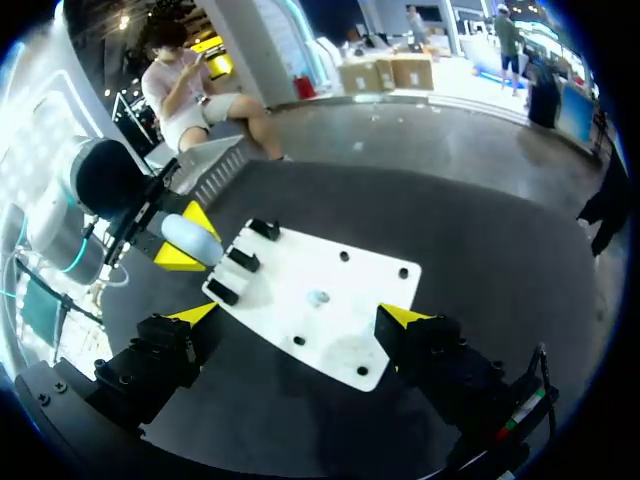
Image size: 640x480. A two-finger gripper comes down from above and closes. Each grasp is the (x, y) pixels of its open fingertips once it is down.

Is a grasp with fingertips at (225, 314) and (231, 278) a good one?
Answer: Yes

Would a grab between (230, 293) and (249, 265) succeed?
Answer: No

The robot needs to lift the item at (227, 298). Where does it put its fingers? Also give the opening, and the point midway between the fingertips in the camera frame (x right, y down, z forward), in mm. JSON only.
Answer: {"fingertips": [[219, 305], [234, 283]], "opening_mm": 41, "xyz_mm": [-121, 94, 295]}

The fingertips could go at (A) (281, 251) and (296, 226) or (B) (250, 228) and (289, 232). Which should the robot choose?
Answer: B

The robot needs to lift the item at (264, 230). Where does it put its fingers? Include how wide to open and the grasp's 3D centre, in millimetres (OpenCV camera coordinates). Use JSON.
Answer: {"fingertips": [[248, 234], [289, 229]], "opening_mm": 78, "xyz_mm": [-65, -2, 346]}

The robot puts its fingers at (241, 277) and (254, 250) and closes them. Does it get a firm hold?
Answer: Yes

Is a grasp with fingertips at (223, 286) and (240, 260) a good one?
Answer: No

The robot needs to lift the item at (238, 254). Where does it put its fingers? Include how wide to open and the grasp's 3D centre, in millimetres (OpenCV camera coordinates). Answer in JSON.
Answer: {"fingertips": [[235, 278], [256, 247]], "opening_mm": 61, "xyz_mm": [-96, 47, 321]}

